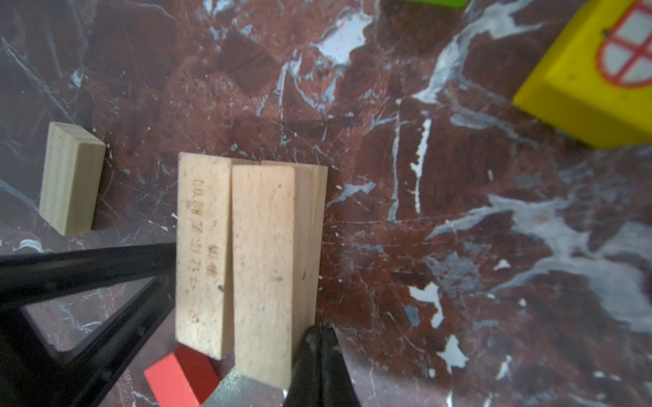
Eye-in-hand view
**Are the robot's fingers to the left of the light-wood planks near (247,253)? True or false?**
false

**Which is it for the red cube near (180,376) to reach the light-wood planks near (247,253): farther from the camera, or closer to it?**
closer

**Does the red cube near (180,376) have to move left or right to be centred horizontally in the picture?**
right

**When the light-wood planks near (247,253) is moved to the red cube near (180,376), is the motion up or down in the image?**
down

